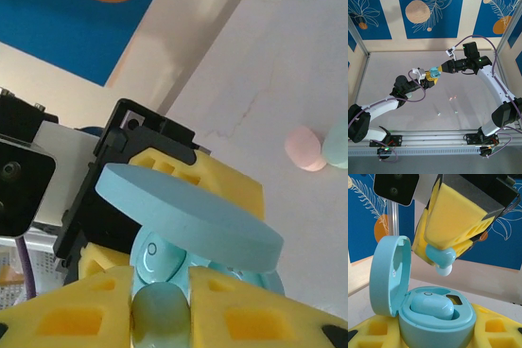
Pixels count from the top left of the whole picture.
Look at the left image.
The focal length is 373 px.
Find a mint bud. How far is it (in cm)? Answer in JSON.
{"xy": [347, 141], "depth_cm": 39.7}
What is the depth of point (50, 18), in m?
0.662
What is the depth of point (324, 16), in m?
0.506
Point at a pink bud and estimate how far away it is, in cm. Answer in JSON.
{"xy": [302, 148], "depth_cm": 43.9}
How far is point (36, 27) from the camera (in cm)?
66.3
